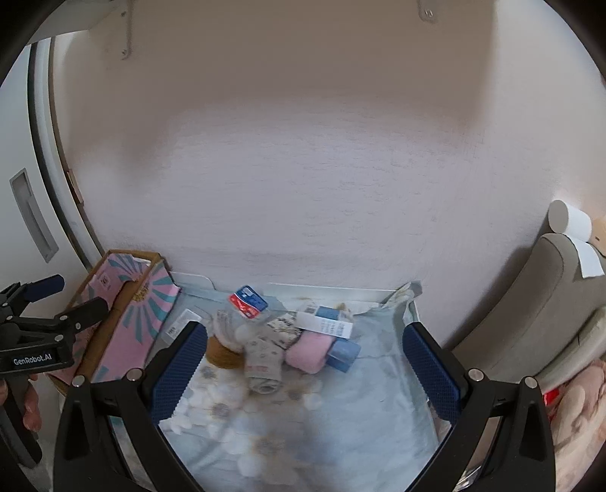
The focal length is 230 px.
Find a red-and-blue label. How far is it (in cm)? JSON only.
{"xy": [248, 301], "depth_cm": 37.5}
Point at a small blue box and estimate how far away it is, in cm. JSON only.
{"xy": [343, 354], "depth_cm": 29.7}
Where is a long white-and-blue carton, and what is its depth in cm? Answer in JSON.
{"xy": [326, 322], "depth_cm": 32.2}
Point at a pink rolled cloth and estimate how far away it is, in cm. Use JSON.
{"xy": [309, 352], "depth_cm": 30.4}
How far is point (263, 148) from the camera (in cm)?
24.0
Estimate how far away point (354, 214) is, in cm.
28.3
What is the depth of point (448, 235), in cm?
28.4
